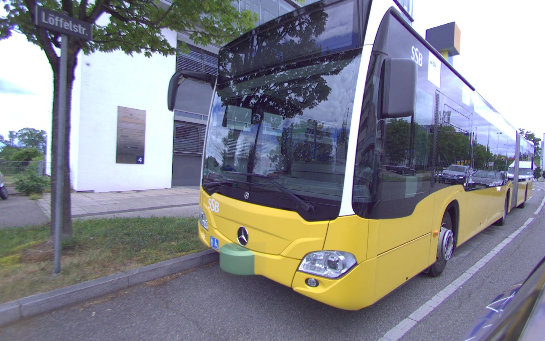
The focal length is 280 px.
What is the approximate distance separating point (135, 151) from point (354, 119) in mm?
10212

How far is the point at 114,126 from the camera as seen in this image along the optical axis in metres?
10.2

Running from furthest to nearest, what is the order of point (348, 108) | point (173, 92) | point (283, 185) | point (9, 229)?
point (9, 229) → point (173, 92) → point (283, 185) → point (348, 108)

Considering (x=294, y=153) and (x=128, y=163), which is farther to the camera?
(x=128, y=163)

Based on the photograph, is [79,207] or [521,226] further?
[521,226]

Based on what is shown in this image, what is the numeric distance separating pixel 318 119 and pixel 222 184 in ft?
6.75

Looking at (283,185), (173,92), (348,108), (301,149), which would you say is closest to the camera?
(348,108)

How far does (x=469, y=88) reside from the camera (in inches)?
178

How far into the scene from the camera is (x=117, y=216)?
5510 millimetres

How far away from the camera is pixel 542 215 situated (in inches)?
387

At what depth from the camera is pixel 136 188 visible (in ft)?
35.3

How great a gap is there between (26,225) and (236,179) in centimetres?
386

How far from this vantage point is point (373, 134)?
2200 mm

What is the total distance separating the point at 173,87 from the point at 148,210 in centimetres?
415

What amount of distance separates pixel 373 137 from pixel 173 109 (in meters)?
2.66

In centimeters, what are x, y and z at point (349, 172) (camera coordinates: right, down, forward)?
(64, 4, 222)

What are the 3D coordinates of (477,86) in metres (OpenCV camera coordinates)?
(3.32, -1.23, 4.49)

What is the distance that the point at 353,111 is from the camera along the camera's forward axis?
2271 millimetres

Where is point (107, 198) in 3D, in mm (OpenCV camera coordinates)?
(-4801, 879, 8361)

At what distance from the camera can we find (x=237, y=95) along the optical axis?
403 cm

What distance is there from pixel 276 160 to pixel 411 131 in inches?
99.0

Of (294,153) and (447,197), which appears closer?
(294,153)

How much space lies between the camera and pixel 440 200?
3.52 metres
